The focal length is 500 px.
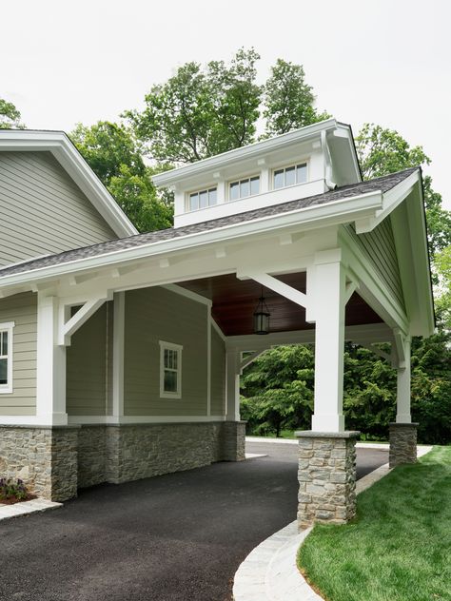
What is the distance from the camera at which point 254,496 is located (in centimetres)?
800

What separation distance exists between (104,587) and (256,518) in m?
2.75

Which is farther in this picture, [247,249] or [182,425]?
[182,425]

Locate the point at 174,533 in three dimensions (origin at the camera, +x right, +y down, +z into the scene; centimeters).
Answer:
(-59, 270, 580)

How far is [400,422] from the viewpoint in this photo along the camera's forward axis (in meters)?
11.6

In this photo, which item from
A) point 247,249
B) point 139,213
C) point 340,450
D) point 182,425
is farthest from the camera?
point 139,213

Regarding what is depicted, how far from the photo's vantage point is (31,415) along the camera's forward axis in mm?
7785

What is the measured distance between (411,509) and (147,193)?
1978 centimetres

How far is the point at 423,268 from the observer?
10750 mm

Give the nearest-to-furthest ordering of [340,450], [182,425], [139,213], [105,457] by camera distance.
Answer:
[340,450]
[105,457]
[182,425]
[139,213]

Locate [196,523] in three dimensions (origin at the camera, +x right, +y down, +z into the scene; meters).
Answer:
(-0.36, 2.79, 6.24)

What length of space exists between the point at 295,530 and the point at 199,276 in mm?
3354

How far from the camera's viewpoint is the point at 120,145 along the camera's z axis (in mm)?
25734

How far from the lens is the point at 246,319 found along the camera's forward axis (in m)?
12.5

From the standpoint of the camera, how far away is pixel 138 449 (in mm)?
9391

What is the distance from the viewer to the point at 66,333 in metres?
7.65

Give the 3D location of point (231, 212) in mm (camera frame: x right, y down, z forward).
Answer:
(150, -2137, 12133)

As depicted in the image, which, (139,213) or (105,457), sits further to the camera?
(139,213)

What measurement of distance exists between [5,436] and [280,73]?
2356 centimetres

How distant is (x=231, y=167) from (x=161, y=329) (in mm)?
4407

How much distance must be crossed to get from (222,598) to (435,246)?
25286 millimetres

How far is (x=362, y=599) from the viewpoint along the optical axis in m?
3.48

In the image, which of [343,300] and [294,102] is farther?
[294,102]
